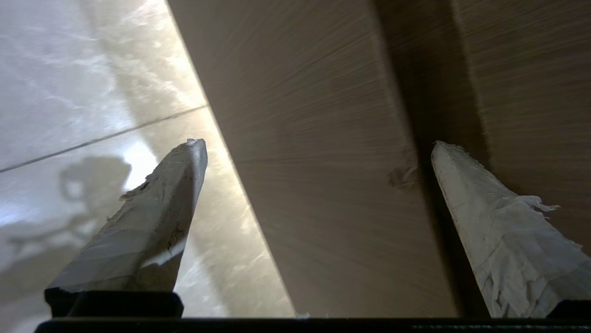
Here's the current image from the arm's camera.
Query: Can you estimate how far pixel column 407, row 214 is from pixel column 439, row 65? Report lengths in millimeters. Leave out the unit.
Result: 70
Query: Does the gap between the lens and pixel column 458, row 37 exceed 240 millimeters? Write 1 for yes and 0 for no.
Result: 0
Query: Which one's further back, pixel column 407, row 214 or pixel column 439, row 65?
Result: pixel column 407, row 214
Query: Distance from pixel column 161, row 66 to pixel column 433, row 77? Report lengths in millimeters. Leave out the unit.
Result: 508
